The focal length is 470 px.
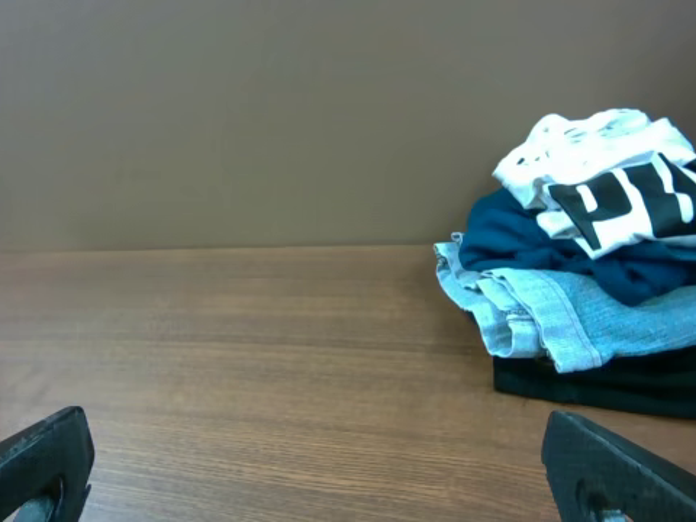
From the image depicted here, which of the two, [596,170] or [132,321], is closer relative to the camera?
[596,170]

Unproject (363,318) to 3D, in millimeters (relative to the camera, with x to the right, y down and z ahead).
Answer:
(15, 58, 482)

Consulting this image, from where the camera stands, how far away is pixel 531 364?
362 mm

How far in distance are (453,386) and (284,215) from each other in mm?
353

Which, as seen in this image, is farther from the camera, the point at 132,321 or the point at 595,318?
the point at 132,321

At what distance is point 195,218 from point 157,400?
333mm

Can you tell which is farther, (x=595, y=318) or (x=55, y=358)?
(x=55, y=358)

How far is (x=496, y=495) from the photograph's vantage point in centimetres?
29.0

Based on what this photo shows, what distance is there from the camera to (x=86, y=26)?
1.813 feet

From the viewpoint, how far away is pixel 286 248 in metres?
0.658

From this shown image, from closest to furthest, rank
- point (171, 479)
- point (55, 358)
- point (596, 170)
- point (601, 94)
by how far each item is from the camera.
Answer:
point (171, 479)
point (596, 170)
point (55, 358)
point (601, 94)

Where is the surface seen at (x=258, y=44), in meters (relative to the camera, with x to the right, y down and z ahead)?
(-0.103, -0.249, 0.534)

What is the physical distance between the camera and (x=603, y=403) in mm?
343

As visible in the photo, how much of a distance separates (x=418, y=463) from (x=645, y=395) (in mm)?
169

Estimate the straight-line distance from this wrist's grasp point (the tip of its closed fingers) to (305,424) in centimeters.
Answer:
27.9

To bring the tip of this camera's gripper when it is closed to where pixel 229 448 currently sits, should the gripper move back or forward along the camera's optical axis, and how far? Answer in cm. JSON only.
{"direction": "forward", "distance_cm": 24.7}

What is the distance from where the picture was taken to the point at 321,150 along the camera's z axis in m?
0.589

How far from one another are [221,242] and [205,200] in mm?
67

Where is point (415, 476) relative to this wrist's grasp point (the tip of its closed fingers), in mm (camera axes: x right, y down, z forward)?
(48, 106, 213)

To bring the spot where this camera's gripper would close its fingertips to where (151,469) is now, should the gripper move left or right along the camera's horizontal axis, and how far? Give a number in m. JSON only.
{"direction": "left", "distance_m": 0.136}

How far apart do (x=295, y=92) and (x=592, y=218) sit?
0.357m

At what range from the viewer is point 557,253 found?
1.279ft

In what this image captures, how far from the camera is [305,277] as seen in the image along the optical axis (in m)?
0.575

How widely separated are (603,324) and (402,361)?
159 millimetres

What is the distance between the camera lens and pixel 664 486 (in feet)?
0.217

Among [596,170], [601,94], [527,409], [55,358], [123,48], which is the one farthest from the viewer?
[123,48]

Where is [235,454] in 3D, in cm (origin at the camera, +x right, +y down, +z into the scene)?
(-8.1, 14.0, 33.5)
